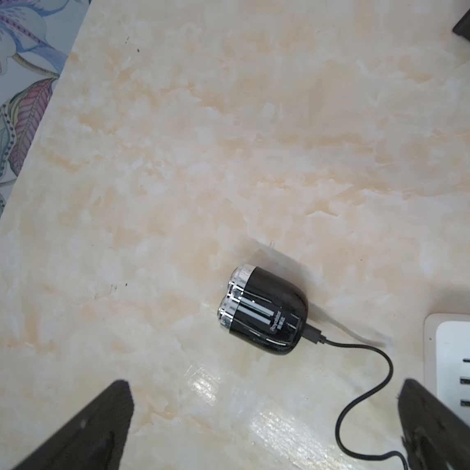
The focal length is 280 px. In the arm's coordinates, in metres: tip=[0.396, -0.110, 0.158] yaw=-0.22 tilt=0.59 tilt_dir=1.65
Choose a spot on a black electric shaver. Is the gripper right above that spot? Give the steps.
Black electric shaver: pixel (263, 316)
Going straight down, the gripper lands at: (297, 325)
Error right in the picture: about -0.026 m
Error up in the picture: about 0.006 m
Picture right, in the arm's axes = (cos(yaw), sin(yaw)) = (cos(-0.22), sin(-0.22)) = (0.976, -0.218)
Picture up, in the arm's axes = (-sin(yaw), cos(yaw)) = (0.218, 0.976)
Move = error right * picture right + error up * picture up = -0.026 * (0.976, -0.218) + 0.006 * (0.218, 0.976) = (-0.024, 0.012) m
New position = tip + move = (0.396, -0.110) + (-0.024, 0.012) = (0.372, -0.098) m
Distance to move = sqrt((-0.024)^2 + 0.012^2) = 0.027 m
Lined up (within 0.02 m)? 0.027 >= 0.02, so no
